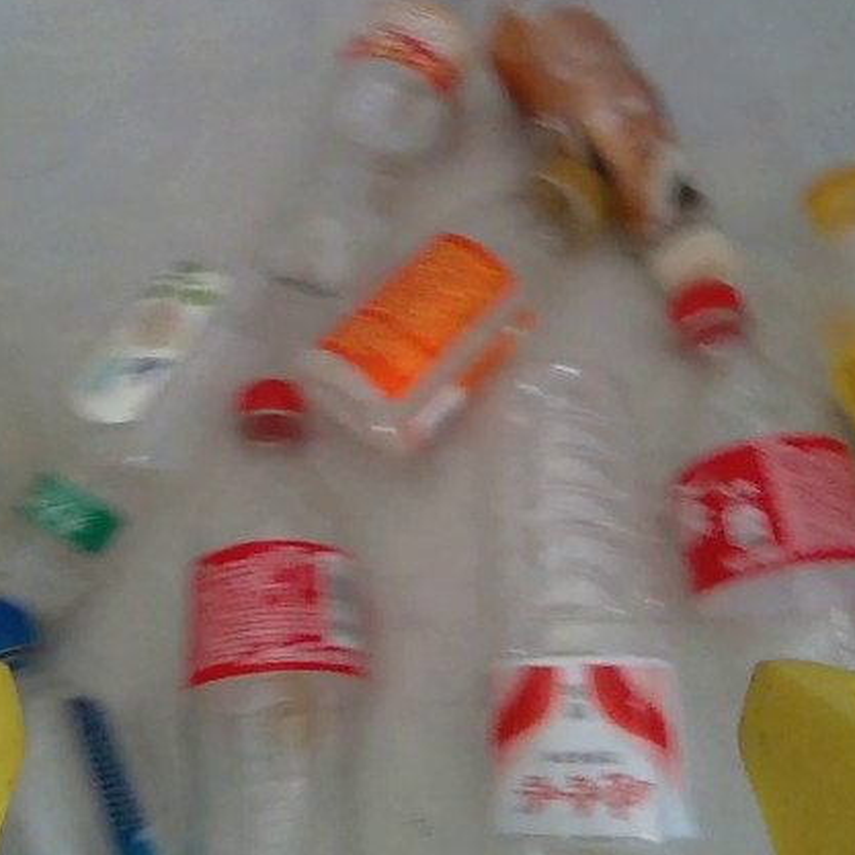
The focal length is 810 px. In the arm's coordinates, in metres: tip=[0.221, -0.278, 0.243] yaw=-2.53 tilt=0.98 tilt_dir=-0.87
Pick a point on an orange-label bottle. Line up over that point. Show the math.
Orange-label bottle: pixel (419, 327)
Going straight down, the gripper lands at: (463, 810)
Gap right in the image ≈ -0.003 m
Gap up in the image ≈ 0.161 m
Image right, in the arm's axes = (cos(yaw), sin(yaw)) = (cos(-2.53), sin(-2.53)) = (-0.819, -0.574)
Image up, in the arm's axes = (-sin(yaw), cos(yaw)) = (0.574, -0.819)
Move = gap right × image right + gap up × image up = -0.003 × (-0.819, -0.574) + 0.161 × (0.574, -0.819) = (0.095, -0.130) m
Target = tip + move = (0.221, -0.278) + (0.095, -0.130) = (0.316, -0.408) m
Length of the move = √(0.095² + (-0.130)²) = 0.161 m
Already lined up (within 0.02 m)? 0.161 ≥ 0.02, so no
